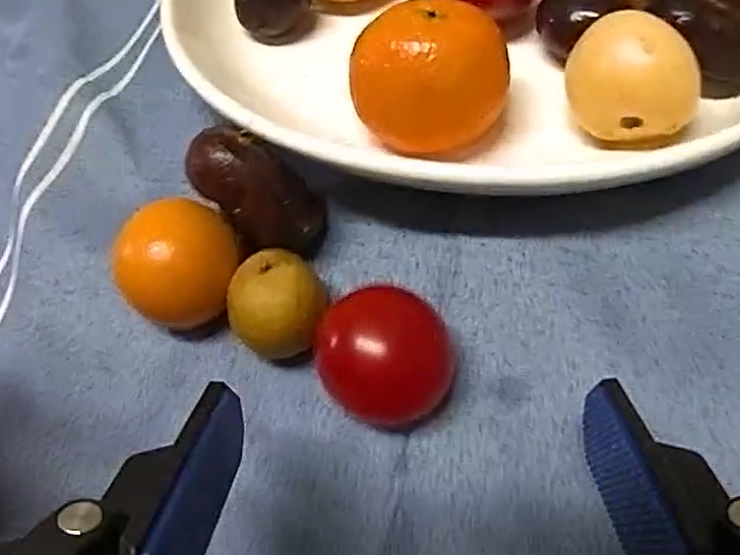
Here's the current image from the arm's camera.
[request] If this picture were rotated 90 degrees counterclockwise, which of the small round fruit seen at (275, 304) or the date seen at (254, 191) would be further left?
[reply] The date
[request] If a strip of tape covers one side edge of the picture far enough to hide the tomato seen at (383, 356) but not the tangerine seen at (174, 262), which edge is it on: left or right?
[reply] Right
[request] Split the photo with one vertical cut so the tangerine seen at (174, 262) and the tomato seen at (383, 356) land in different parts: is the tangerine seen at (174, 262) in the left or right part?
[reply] Left
